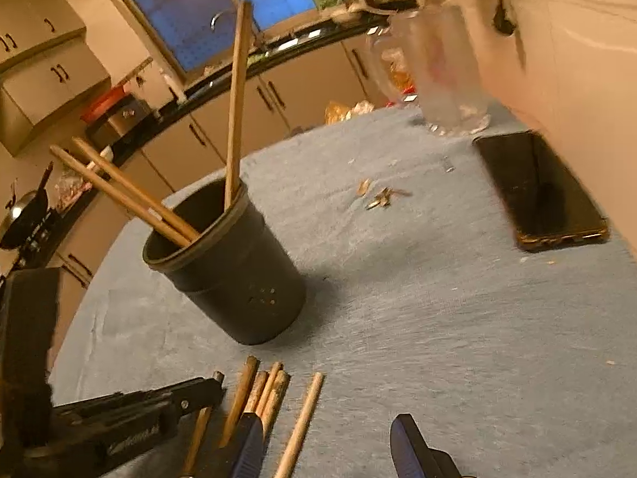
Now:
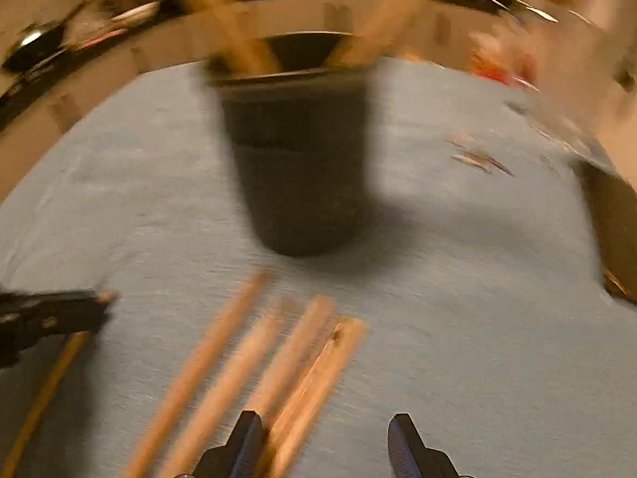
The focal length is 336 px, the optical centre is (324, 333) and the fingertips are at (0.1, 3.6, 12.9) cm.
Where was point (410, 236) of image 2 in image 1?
[336, 293]
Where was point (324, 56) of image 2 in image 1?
[222, 201]
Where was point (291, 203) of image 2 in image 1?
[238, 313]
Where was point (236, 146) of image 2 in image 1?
[190, 294]
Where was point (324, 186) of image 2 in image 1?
[255, 291]
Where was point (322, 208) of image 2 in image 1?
[263, 304]
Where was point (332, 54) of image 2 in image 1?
[226, 197]
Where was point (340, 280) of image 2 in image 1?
[295, 347]
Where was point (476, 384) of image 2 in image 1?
[410, 386]
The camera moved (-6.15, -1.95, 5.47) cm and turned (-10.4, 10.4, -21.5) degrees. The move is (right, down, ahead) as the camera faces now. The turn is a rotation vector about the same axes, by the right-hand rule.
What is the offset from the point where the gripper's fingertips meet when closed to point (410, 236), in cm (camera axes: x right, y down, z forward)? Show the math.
Same point in image 1: (336, 293)
Lens distortion: small
Without the rotation = (336, 293) rotated by (10.4, -10.4, 21.5) degrees = (302, 226)
Parallax in x = 302 - 410 = -108 px
Pixels from centre = 302 - 324 = -22 px
Depth = (focal length * move right - pixels from centre * move ahead) / parallax = (336 * (-6.15) - (-22) * 5.47) / (-108) = (-2066.4 - (-120.34)) / (-108) = -1946.06 / (-108) = 18.0 cm
Right of the camera ~ 4.9 cm
Down from the camera ~ -5.5 cm
Offset = (right, down, depth) - fingertips = (4.9, -5.5, 18.0) - (0.1, 3.6, 12.9) = (4.8, -9.1, 5.1) cm
Is that point where the fingertips would close? no
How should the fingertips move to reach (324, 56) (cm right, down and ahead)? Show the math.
Same point in image 1: (222, 201)
Lens distortion: too large to triangulate
Depth ~ 12.3 cm
Right of the camera ~ 0.0 cm
Down from the camera ~ -13.6 cm
Offset = (right, down, depth) - fingertips = (0.0, -13.6, 12.3) - (0.1, 3.6, 12.9) = (-0.1, -17.2, -0.6) cm
Is that point where the fingertips would close? no
